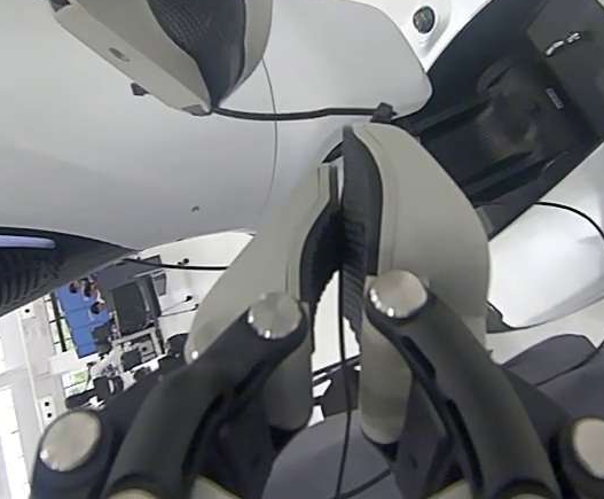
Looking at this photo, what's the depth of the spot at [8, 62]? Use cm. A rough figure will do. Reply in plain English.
The depth of the spot at [8, 62] is 34 centimetres.
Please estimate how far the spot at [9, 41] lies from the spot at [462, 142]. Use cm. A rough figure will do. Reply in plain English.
The distance from the spot at [9, 41] to the spot at [462, 142] is 73 centimetres.
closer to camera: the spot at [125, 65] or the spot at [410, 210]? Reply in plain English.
Of the spot at [125, 65] and the spot at [410, 210], the camera is closer to the spot at [410, 210].
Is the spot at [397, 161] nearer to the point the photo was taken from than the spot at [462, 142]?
Yep
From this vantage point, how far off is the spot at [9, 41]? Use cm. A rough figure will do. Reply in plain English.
The spot at [9, 41] has a depth from the camera of 34 centimetres.
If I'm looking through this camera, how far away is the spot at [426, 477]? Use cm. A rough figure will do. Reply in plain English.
The spot at [426, 477] lies at roughly 8 centimetres from the camera.
